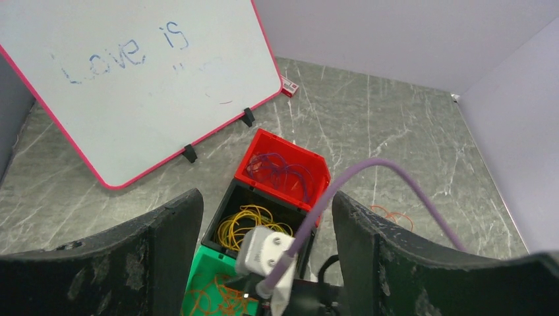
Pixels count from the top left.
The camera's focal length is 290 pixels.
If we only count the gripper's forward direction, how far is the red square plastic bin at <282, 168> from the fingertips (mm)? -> approx. 281 millimetres
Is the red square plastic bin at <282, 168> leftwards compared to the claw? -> no
